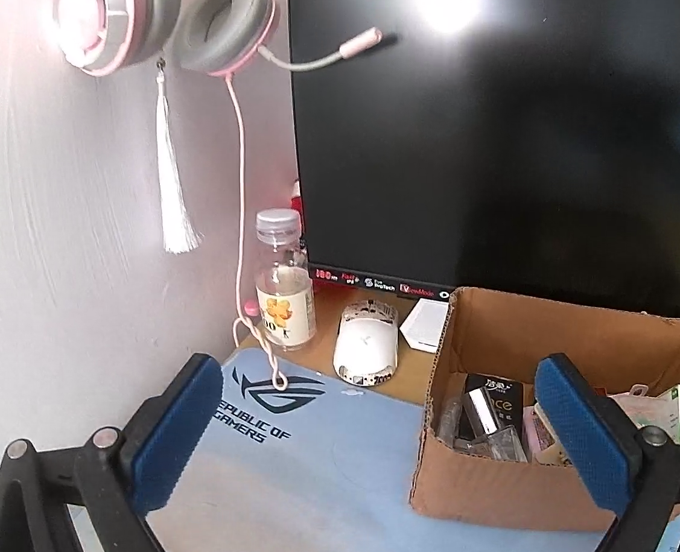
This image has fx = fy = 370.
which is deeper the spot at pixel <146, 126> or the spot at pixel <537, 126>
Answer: The spot at pixel <146, 126>, I'd say.
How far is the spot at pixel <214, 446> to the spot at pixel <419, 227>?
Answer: Somewhere around 25.2 centimeters.
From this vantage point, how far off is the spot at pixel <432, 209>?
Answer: Approximately 26.8 centimeters.
